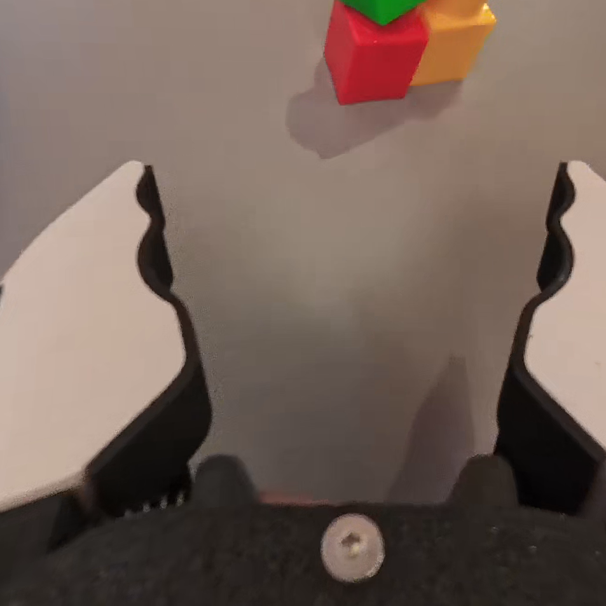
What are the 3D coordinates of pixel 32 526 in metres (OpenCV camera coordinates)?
(-0.028, 0.022, 0.064)

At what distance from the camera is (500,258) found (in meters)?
0.199

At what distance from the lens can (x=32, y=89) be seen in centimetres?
19.8

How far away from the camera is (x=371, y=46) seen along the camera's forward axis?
0.590 ft

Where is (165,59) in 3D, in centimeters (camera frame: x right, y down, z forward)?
(-5.8, -10.5, 20.8)

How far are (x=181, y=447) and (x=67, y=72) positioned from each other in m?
0.183

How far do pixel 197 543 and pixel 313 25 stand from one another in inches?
8.92

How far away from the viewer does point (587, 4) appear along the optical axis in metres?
0.247

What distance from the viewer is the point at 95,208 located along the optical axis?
0.349 ft

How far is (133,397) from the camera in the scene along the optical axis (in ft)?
0.243

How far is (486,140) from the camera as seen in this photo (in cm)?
21.4

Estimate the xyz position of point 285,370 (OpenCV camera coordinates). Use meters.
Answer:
(-0.004, 0.019, 0.180)

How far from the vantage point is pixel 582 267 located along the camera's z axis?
8.4 centimetres

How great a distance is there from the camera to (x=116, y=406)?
0.242 ft
